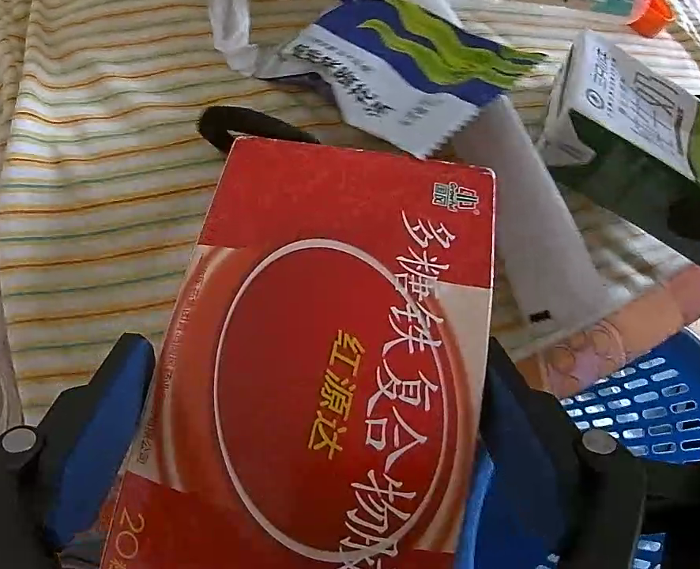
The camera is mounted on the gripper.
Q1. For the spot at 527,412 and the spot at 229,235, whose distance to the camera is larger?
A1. The spot at 229,235.

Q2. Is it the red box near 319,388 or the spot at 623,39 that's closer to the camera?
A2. The red box near 319,388.

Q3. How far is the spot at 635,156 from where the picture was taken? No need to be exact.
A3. ~157 mm.

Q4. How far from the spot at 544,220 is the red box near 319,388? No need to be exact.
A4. ~102 mm.

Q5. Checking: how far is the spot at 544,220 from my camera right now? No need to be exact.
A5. ~159 mm.

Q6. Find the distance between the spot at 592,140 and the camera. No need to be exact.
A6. ~161 mm.

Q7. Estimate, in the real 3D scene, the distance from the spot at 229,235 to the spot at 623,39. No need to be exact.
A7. ~294 mm.

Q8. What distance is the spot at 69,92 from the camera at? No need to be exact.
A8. ~154 mm.

